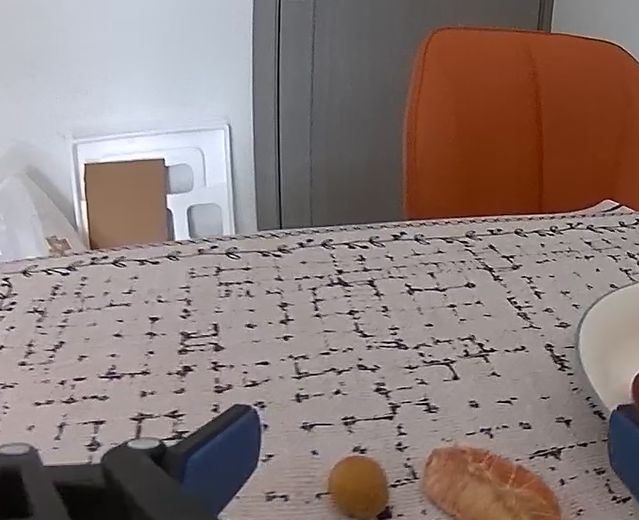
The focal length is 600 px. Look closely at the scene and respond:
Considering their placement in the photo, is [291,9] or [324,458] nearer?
[324,458]

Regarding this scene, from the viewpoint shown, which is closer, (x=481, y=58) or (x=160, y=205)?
(x=481, y=58)

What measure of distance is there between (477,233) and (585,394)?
0.710ft

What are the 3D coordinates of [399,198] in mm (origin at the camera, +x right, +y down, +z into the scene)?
(242, -187, 1785)

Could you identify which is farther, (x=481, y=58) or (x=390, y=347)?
(x=481, y=58)

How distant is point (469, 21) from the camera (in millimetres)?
1595

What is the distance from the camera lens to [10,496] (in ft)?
0.280

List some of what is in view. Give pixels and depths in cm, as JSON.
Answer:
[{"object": "peeled segment", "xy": [493, 501], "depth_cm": 22.6}, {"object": "small round fruit", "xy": [356, 485], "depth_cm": 23.4}, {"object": "orange chair", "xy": [547, 123], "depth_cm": 79.2}, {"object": "patterned cloth", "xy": [285, 330], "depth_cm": 36.8}]

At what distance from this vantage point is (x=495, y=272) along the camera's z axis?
421 mm

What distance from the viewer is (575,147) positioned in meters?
0.799

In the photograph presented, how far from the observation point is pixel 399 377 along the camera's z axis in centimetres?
32.0

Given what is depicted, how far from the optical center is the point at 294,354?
0.343 m

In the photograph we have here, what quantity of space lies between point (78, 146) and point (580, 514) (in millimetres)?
1641

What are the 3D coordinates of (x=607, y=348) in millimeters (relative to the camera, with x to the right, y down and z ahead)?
(158, 50, 299)

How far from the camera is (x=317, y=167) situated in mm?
1720

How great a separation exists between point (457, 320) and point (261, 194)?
1403 millimetres

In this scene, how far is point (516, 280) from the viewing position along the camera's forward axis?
410 millimetres

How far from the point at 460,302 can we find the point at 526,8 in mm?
1526
